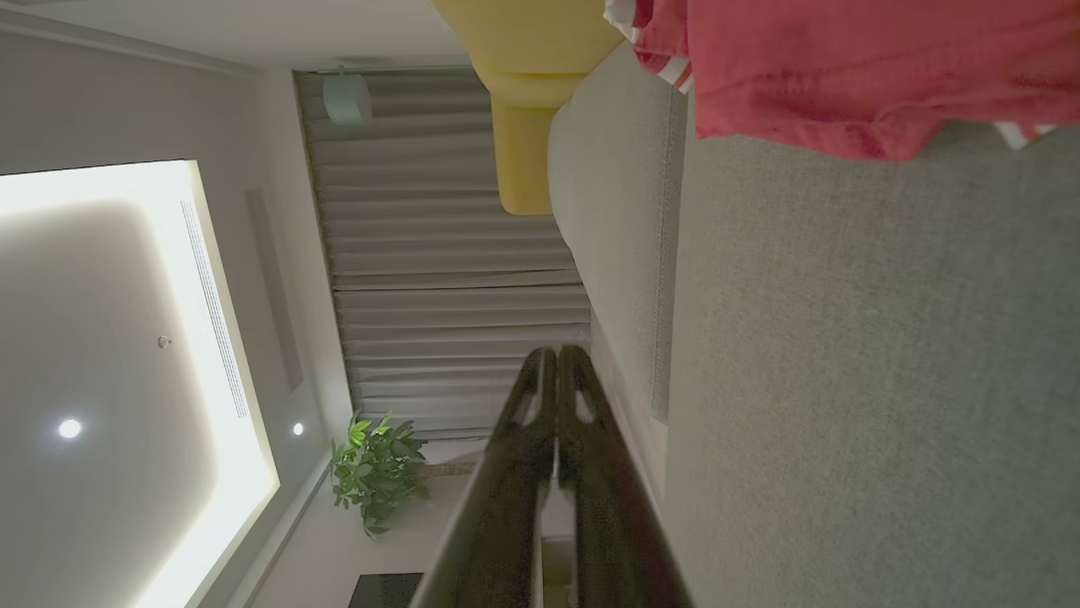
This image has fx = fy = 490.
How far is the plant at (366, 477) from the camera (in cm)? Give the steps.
Actual size ≈ 56.9 cm
Endpoints: (333, 482), (420, 471)
Size in the image = √((420 - 333)² + (482 - 471)²) = 88 px
Distance = focal length · actual size / size in the image = 490 · 56.9 / 88 = 316.8 cm
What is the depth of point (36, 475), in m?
1.658
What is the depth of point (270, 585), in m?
2.782
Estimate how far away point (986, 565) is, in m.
0.123
